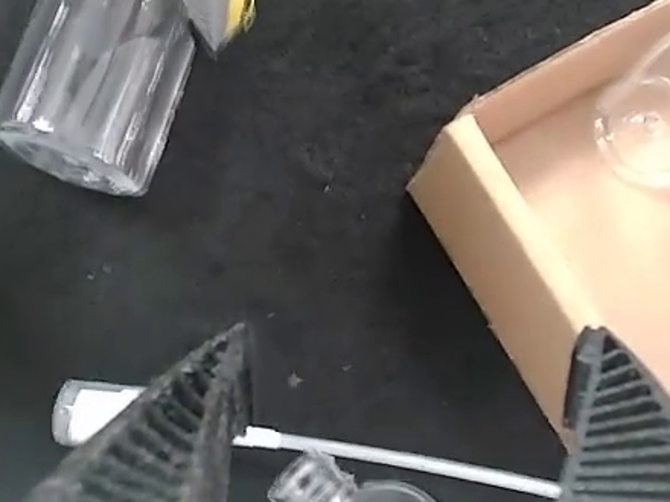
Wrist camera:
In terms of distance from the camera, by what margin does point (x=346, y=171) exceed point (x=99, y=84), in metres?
Close to 0.04 meters.
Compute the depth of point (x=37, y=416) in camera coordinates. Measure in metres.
Depth: 0.19 meters.
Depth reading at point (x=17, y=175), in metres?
Around 0.20 meters.
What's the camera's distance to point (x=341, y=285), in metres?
About 0.21 meters from the camera.
